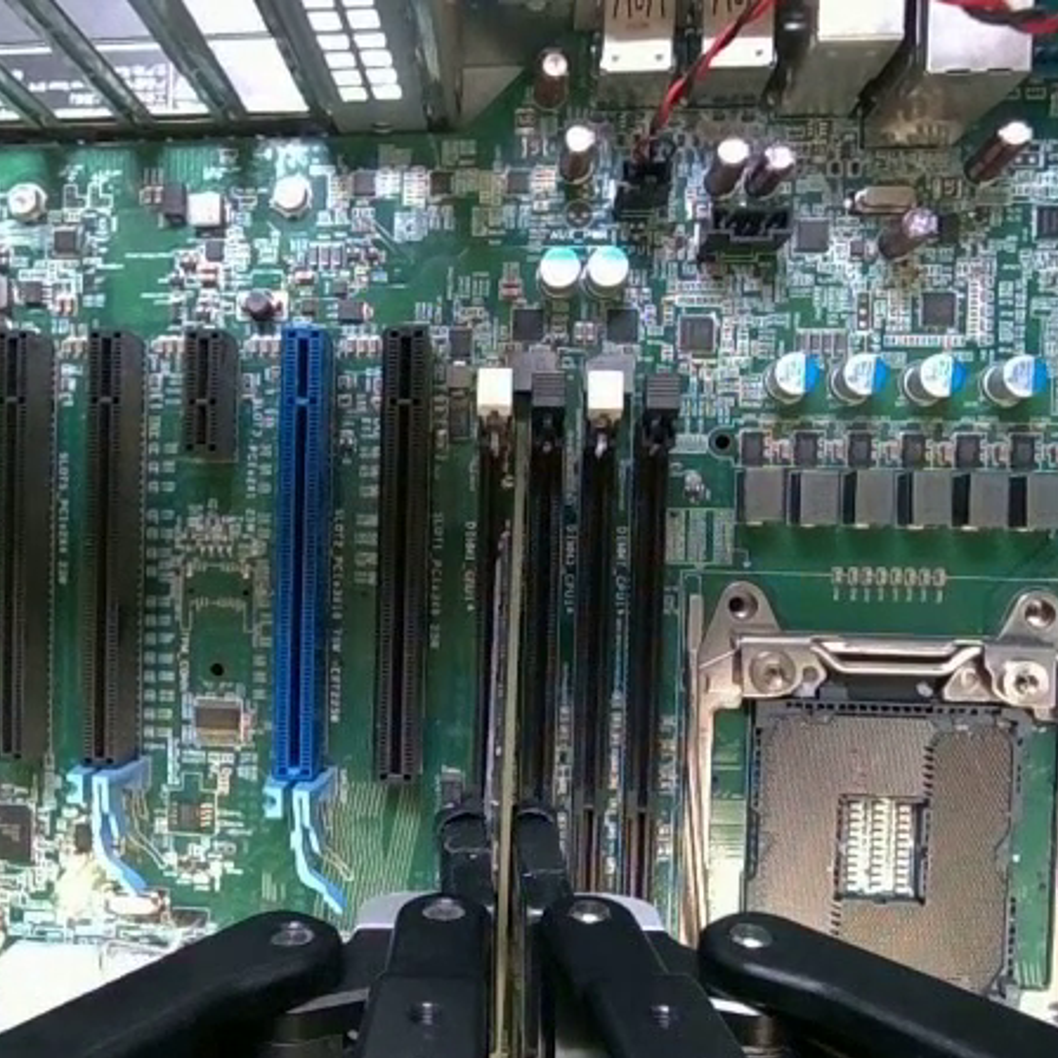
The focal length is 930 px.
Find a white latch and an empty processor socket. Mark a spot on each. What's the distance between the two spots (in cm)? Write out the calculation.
White latch: at (497, 390), depth: about 17.1 cm
Empty processor socket: at (893, 806), depth: about 18.1 cm
Offset across the image: about 11.2 cm
Depth offset = 18.1 - 17.1 = 1.0 cm
Distance = sqrt(offset across the image^2 + depth offset^2) = sqrt(11.2^2 + 1.0^2) = 11.2 cm
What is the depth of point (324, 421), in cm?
18.7
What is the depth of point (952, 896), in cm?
17.9
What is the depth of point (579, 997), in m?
0.093
